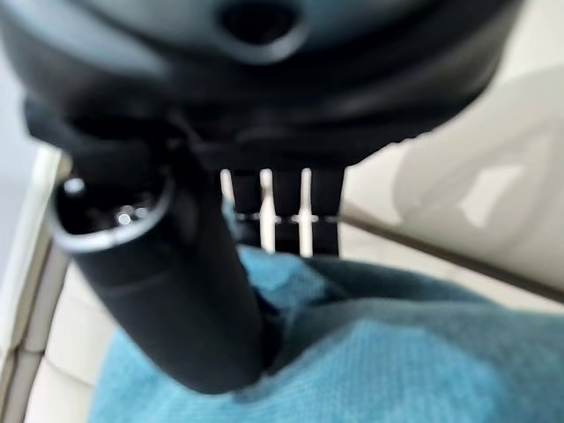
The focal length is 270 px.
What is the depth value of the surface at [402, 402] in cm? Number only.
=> 7.1
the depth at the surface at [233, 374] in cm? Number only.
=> 8.3
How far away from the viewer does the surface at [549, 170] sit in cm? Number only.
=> 15.5
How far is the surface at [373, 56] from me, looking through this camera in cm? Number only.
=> 4.7
